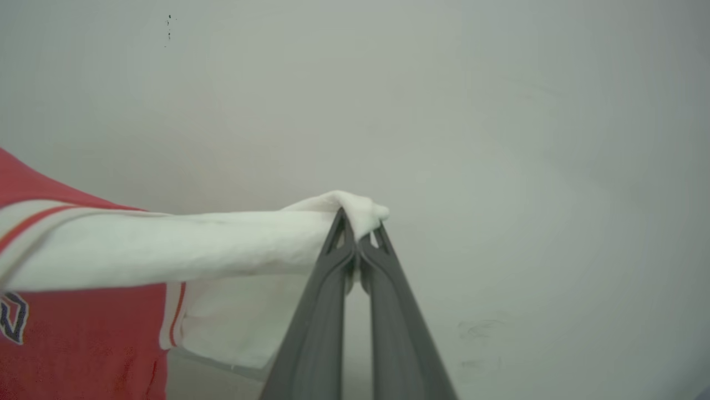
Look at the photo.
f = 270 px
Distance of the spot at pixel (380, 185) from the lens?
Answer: 45.2 cm
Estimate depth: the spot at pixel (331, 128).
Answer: 42.8 cm
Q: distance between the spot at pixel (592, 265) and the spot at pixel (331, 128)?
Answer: 51.8 cm
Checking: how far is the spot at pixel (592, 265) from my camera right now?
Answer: 46.8 cm
